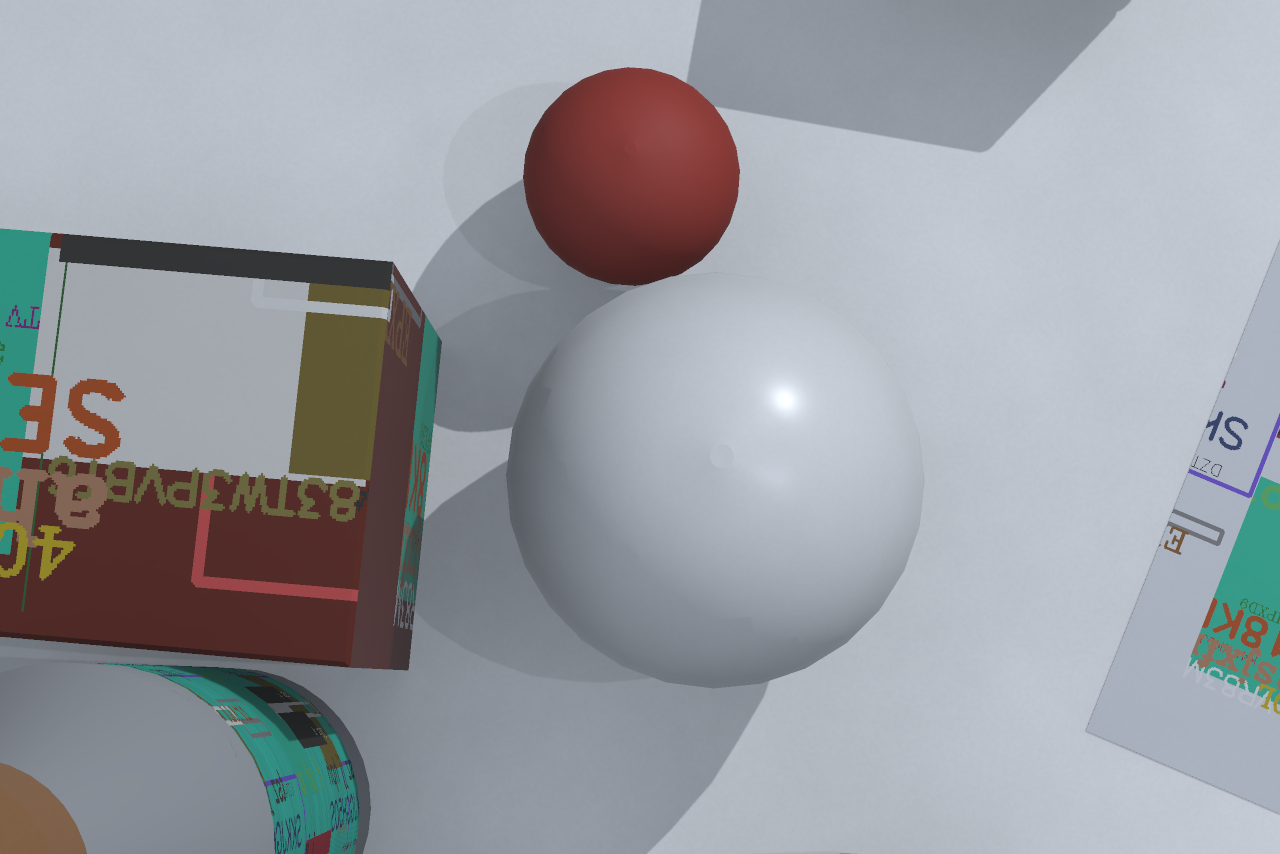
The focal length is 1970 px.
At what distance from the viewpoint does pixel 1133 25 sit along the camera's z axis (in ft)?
1.269

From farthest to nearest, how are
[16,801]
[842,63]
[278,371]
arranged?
[842,63], [278,371], [16,801]

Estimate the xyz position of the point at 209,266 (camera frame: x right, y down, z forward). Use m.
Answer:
(-0.067, -0.025, 0.306)

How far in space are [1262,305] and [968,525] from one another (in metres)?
0.071

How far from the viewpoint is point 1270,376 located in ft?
1.238

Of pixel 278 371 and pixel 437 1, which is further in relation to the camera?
pixel 437 1

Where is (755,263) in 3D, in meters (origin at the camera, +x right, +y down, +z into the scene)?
(0.022, -0.032, 0.381)

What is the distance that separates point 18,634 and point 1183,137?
23.5 centimetres

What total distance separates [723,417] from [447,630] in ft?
0.302

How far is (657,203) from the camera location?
1.131 ft

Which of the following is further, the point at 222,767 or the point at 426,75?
the point at 426,75

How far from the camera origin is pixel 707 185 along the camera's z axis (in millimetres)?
349

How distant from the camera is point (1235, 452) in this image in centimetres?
37.6

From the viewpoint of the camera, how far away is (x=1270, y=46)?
1.267ft

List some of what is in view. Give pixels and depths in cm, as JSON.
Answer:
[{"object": "ball", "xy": [715, 480], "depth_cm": 30.4}]

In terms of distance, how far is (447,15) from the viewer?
15.27 inches

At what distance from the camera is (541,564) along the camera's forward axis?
324 mm

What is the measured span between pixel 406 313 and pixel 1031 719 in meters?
0.141
